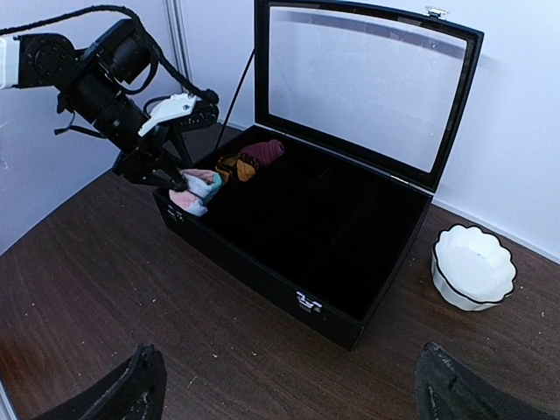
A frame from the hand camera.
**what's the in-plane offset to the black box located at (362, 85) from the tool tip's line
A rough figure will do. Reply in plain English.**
Centering the claw on the black box means moving it 12 centimeters to the right and 9 centimeters up.

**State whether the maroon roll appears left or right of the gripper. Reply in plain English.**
With respect to the fingers, the maroon roll is located on the left.

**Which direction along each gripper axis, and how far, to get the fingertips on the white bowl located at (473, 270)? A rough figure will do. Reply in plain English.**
The TCP reaches the white bowl located at (473, 270) after a tool-frame translation of 28 centimeters to the right, 15 centimeters down and 25 centimeters forward.

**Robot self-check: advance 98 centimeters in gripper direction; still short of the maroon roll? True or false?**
False

